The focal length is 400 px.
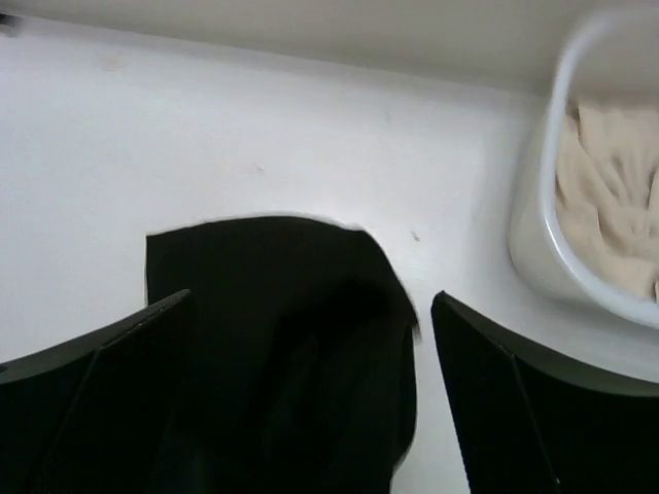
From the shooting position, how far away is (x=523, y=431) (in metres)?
0.080

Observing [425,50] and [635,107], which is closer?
[635,107]

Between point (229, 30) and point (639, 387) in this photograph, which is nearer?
point (639, 387)

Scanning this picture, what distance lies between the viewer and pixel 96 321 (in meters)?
0.463

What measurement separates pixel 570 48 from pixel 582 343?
0.292 metres

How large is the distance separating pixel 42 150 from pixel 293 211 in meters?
0.333

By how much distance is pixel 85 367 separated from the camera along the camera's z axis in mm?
82

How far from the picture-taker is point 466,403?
112 mm

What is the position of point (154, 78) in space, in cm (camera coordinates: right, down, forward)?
(-22.2, -22.2, 50.8)

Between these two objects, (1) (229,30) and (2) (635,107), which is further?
(1) (229,30)

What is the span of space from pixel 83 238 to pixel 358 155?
0.343 m

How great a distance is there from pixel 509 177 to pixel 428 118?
115mm

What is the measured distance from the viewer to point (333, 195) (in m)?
0.468

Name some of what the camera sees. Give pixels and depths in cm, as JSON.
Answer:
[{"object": "white desk", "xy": [206, 135], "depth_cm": 49.1}]

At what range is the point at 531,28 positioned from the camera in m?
0.391

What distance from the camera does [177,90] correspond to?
503mm

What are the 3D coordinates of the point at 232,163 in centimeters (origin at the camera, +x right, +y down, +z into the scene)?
(-11.7, -10.8, 48.3)

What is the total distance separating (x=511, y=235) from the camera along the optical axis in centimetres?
41.7
